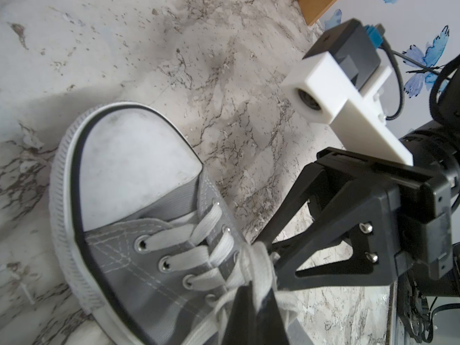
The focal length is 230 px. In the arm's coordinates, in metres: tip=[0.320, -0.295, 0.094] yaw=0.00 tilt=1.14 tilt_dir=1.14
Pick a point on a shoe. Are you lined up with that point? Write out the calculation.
Shoe: pixel (149, 240)
Where the gripper would land if lowered vertically: (194, 298)
Error right in the image ≈ -0.031 m
Error up in the image ≈ 0.024 m
Image right, in the arm's axes = (cos(yaw), sin(yaw)) = (cos(0.00), sin(0.00)) = (1.000, 0.000)
Image up, in the arm's axes = (-sin(yaw), cos(yaw)) = (0.000, 1.000)
Move = error right × image right + error up × image up = -0.031 × (1.000, 0.000) + 0.024 × (0.000, 1.000) = (-0.031, 0.024) m
Goal = tip + move = (0.320, -0.295) + (-0.031, 0.024) = (0.289, -0.271) m
Distance to move = √((-0.031)² + 0.024²) = 0.039 m
Lined up (within 0.02 m)? 0.039 ≥ 0.02, so no
